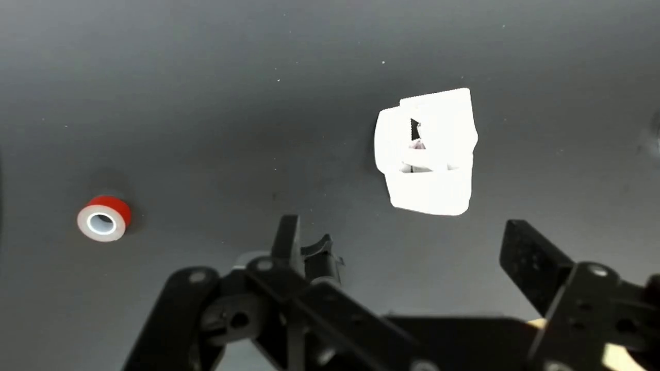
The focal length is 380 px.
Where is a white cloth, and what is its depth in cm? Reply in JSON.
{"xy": [425, 165], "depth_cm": 46.7}
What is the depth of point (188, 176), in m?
0.467
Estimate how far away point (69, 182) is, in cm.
44.9
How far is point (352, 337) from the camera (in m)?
0.079
